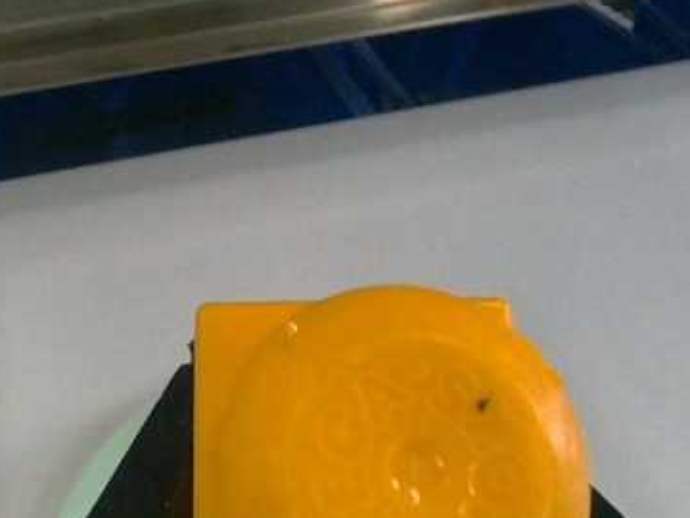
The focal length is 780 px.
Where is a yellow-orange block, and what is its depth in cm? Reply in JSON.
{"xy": [390, 484], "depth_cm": 5.9}
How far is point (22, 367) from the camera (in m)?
0.350
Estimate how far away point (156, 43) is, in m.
0.364
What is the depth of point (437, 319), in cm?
6.5
